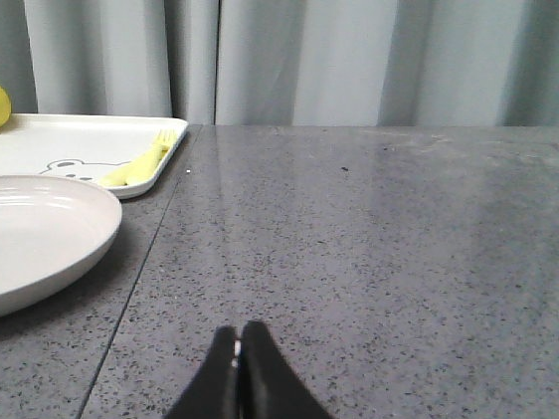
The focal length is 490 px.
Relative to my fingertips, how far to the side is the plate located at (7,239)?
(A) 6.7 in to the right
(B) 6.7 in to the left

(B)

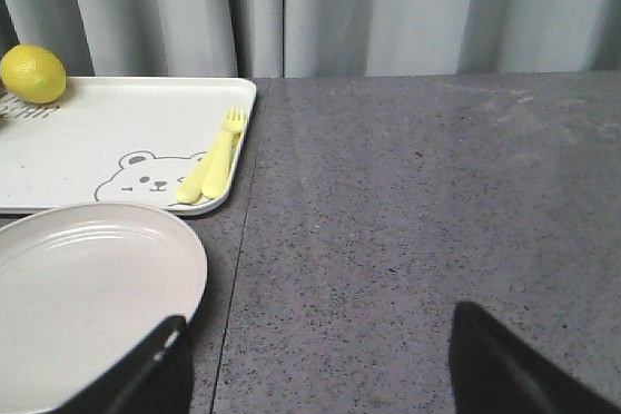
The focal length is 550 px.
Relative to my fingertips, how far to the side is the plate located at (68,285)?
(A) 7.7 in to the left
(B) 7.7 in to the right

(A)

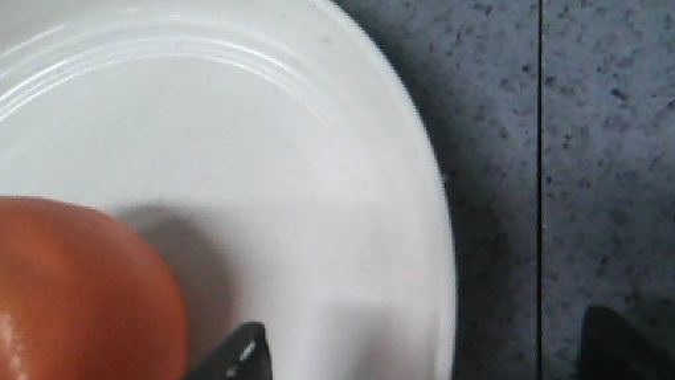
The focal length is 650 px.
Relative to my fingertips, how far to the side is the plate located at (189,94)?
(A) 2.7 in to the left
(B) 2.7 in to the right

(A)

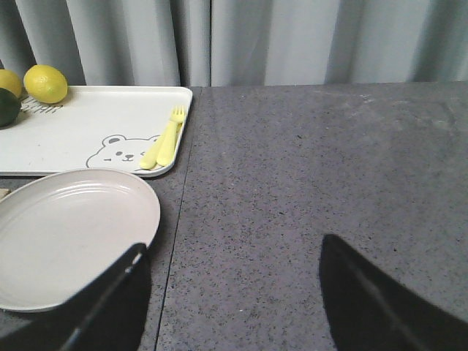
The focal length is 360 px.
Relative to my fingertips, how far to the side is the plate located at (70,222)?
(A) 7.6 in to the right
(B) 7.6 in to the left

(B)

